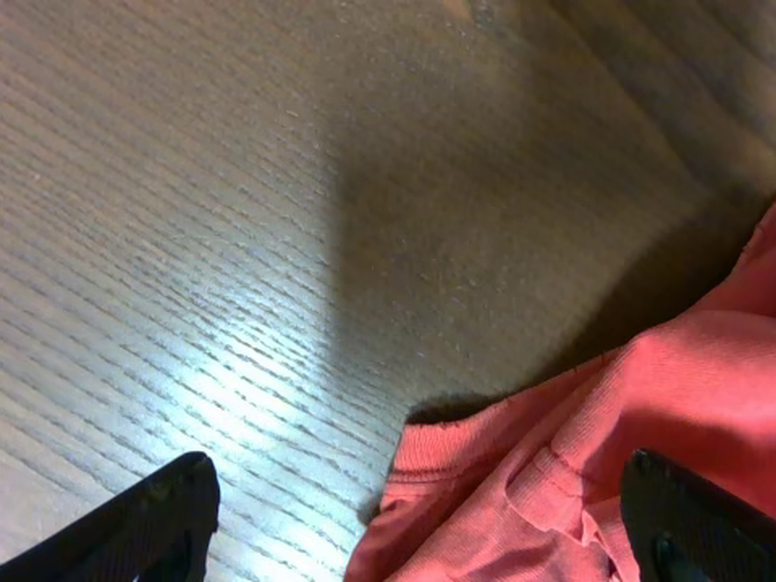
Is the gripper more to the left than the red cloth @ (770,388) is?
Yes.
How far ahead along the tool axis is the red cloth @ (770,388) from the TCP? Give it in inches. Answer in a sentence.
The approach-axis offset between the TCP and the red cloth @ (770,388) is 1.5 inches.
